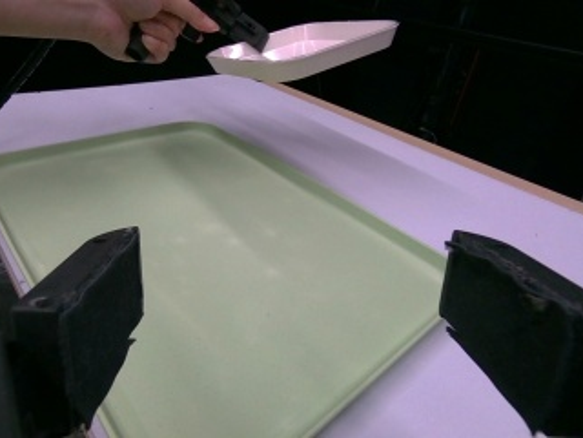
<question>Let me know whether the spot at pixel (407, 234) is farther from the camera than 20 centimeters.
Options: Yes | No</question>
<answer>Yes</answer>
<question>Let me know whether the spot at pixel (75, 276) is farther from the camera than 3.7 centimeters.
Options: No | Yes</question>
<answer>Yes</answer>
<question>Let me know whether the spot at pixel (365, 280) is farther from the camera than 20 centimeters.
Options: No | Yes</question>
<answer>Yes</answer>
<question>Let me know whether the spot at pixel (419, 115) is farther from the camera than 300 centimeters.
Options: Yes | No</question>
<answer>No</answer>
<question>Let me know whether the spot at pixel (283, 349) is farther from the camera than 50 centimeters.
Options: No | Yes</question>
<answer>No</answer>
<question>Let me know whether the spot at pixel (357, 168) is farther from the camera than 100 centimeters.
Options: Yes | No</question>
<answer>No</answer>
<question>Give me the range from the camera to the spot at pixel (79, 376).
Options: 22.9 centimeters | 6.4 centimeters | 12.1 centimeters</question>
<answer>6.4 centimeters</answer>
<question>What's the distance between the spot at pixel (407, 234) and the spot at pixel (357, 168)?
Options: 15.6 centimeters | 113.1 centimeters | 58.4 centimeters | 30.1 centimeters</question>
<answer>15.6 centimeters</answer>
